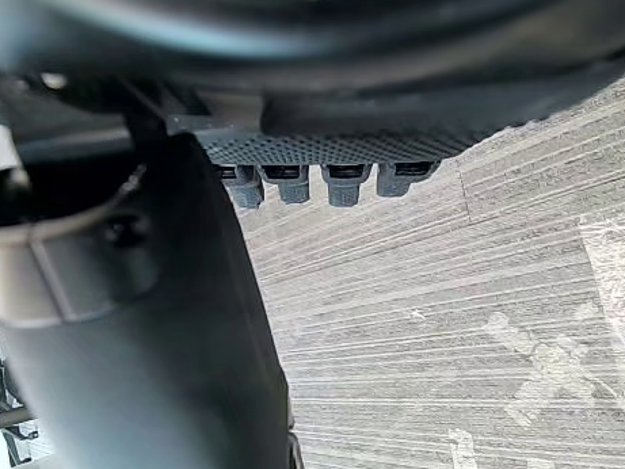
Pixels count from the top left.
Seen from the camera, the spot at pixel x=441, y=220 lies further off than the spot at pixel x=156, y=73 by about 62.5 cm.
From the viewpoint of this photo, the spot at pixel x=309, y=429 is 89.5 cm away.
Comparing how far the spot at pixel x=509, y=403 and the spot at pixel x=362, y=235 are from the camera, the farther is the spot at pixel x=362, y=235.
In this image, the depth of the spot at pixel x=433, y=397 is roughly 69.2 cm.
